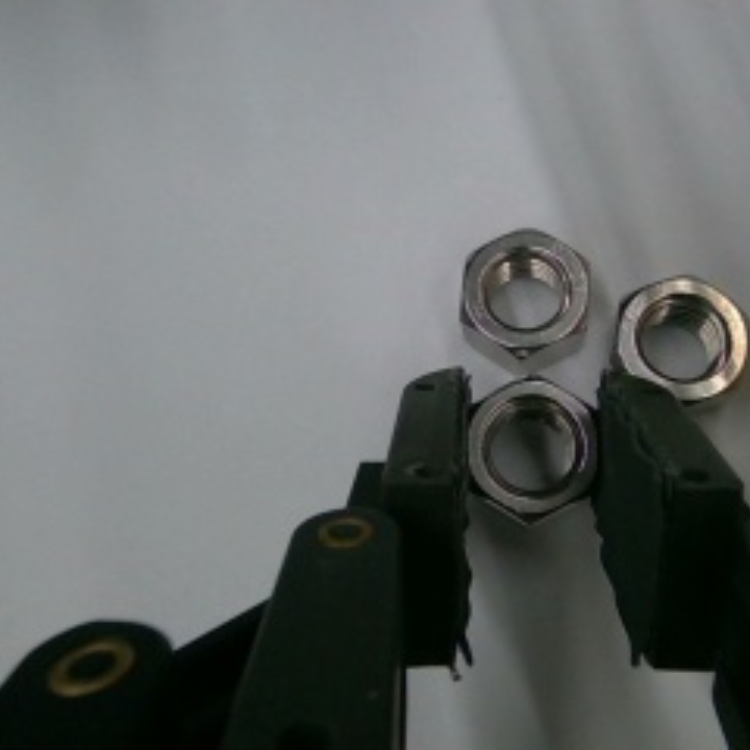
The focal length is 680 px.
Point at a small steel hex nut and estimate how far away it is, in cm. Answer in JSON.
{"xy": [679, 301], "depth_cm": 11.8}
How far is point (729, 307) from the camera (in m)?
0.115
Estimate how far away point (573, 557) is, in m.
0.113
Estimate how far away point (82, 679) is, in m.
0.053
